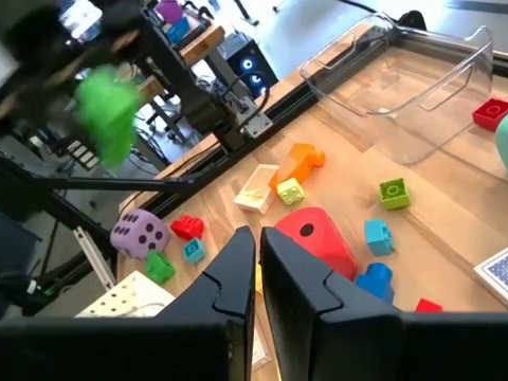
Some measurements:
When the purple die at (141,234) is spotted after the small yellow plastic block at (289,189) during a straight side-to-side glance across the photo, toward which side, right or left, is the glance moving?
left

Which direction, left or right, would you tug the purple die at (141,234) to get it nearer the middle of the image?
right

